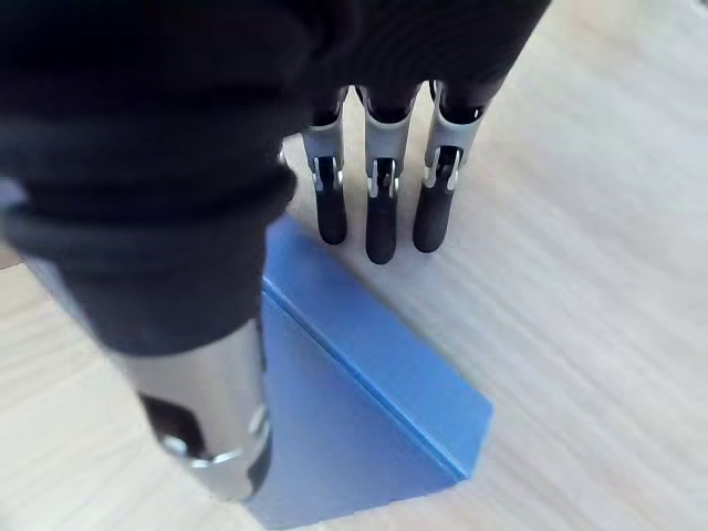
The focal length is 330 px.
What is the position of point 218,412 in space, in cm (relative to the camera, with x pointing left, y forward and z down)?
(2.9, 7.9, 3.1)

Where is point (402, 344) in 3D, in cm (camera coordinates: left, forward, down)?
(-2.2, 12.6, 2.5)

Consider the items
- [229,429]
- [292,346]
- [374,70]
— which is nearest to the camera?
[374,70]

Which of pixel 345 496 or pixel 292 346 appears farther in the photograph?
pixel 345 496

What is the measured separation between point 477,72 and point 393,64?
17mm

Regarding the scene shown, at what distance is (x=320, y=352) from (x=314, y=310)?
0.015 metres

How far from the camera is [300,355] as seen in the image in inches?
4.77

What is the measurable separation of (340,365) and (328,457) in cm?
5.9

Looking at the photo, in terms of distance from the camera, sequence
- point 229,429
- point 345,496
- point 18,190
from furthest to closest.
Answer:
1. point 345,496
2. point 229,429
3. point 18,190

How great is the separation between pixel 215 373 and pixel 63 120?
51mm

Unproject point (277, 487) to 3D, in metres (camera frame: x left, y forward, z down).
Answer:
(0.038, 0.194, 0.121)

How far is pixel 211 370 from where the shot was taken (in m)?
0.069

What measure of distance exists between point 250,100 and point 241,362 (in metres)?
0.055

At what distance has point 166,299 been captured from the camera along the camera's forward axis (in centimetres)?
5.5

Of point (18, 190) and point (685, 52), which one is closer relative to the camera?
point (18, 190)

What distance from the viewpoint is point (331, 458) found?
14.7 cm

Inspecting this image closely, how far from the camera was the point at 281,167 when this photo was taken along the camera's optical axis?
0.063m

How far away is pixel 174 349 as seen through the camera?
0.061m

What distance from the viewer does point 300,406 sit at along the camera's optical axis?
0.456 feet

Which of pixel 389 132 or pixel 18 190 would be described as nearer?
pixel 18 190

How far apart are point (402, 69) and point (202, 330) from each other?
0.062 m

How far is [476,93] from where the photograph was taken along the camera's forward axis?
9.0 cm

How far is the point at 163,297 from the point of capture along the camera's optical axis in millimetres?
54
